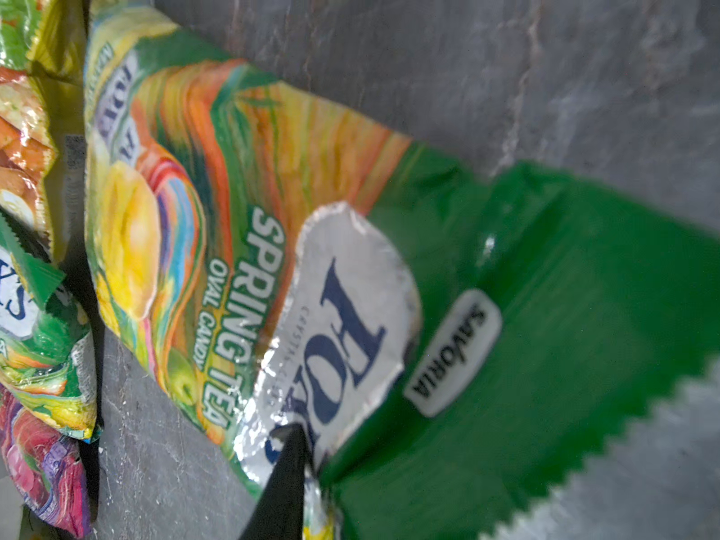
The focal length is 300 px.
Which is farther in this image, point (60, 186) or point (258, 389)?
point (60, 186)

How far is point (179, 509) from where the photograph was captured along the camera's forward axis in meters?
0.179

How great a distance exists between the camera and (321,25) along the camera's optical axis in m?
0.091

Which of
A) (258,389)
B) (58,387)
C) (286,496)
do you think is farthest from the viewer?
(58,387)

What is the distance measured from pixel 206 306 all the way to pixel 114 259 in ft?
0.138

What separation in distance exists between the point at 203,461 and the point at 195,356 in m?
0.106

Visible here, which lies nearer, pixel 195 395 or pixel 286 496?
pixel 286 496

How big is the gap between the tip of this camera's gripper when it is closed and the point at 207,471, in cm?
11.1

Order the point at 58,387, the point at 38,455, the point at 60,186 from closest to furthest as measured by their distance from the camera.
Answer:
the point at 60,186 → the point at 58,387 → the point at 38,455

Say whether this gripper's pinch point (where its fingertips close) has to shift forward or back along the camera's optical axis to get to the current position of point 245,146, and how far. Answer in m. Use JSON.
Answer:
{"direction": "back", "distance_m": 0.018}

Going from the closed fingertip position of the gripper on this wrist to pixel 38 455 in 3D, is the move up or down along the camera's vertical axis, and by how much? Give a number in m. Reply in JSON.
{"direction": "down", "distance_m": 0.076}

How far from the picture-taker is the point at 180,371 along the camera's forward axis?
0.093 meters

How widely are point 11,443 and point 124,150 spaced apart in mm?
290

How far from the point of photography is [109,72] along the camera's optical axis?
8.5 centimetres

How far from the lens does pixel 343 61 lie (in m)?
0.091

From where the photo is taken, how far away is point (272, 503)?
0.205 ft

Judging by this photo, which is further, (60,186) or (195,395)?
(60,186)

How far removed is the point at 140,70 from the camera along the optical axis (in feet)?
0.268

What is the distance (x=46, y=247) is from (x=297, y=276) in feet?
0.459

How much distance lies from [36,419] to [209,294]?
0.244m

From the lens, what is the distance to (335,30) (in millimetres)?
90

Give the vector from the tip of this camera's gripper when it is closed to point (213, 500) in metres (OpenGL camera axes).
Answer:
(-0.070, -0.071, -0.068)

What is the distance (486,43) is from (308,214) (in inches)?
2.27

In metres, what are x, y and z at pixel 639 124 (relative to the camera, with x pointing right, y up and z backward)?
(0.057, 0.028, -0.070)

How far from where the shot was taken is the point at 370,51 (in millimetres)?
87

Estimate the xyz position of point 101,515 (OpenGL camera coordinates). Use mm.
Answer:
(-229, -204, -241)

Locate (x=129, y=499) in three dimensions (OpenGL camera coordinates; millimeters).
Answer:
(-174, -163, -209)
